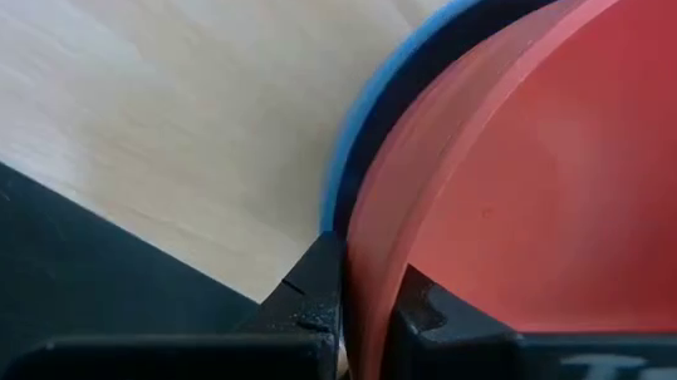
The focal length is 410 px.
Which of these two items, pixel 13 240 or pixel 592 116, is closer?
pixel 592 116

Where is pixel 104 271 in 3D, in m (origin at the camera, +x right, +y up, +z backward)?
(-0.096, -0.033, -0.162)

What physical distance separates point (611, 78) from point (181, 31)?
143mm

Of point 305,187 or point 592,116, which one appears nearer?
point 592,116

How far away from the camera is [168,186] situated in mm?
161

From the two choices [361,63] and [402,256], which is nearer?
[402,256]

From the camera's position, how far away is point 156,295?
0.171 meters

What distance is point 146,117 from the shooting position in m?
0.153

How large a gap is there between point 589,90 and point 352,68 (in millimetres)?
91

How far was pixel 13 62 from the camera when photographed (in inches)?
5.28

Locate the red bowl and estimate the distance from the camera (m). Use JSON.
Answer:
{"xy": [543, 198], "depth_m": 0.136}

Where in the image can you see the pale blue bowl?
[347, 148]

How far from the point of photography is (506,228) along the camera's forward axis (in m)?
0.136

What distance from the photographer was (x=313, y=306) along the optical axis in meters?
0.066

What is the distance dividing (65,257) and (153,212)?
0.039 m

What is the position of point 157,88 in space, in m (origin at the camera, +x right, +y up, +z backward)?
(-0.069, 0.039, -0.152)

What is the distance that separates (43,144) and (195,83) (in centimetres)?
5.9

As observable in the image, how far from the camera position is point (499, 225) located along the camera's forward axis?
0.134 meters

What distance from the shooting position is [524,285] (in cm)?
14.3
